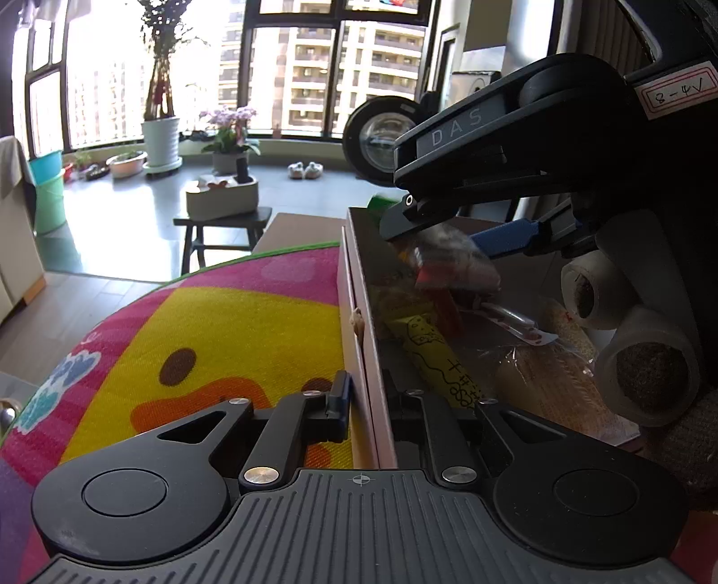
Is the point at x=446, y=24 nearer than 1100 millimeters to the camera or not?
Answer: No.
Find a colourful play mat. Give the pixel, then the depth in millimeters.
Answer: x=202, y=324, 209 millimeters
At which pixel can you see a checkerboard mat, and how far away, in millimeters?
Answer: I don't see a checkerboard mat.
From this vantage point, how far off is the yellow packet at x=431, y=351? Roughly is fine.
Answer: 184 millimeters.
